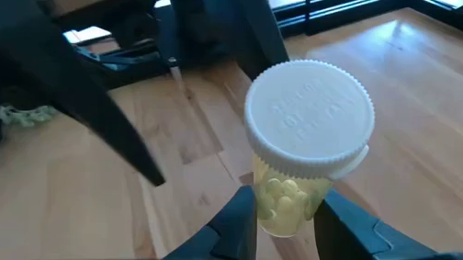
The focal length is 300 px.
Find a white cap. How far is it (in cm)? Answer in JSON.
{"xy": [310, 109], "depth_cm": 5.8}
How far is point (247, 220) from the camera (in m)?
0.077
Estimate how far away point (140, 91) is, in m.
0.392
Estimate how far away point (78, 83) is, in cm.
9.9
